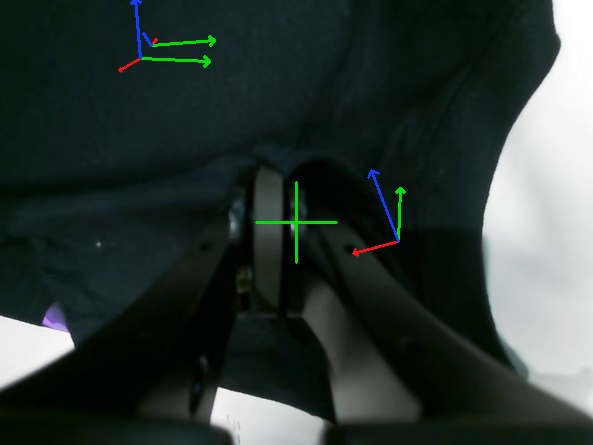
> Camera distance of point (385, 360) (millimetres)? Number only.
57
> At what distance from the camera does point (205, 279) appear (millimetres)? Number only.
74
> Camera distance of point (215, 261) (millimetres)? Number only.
80
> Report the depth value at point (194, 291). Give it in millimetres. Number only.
70
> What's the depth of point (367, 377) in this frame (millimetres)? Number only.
64
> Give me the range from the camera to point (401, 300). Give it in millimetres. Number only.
70
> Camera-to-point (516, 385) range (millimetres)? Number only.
53
